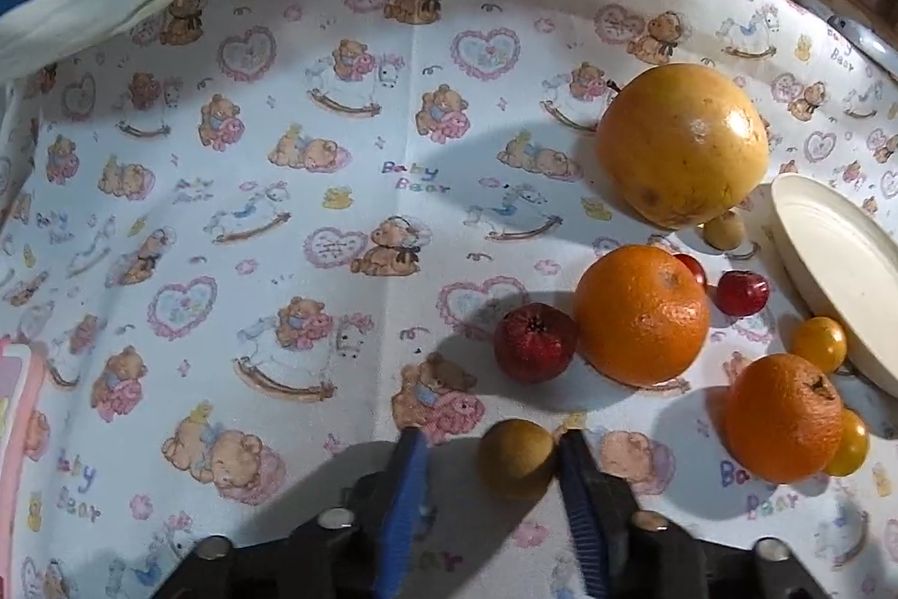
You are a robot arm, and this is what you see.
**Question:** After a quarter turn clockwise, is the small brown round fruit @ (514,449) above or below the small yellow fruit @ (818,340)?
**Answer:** Above.

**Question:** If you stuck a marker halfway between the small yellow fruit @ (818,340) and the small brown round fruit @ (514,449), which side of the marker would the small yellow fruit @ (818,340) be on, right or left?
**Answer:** Right.

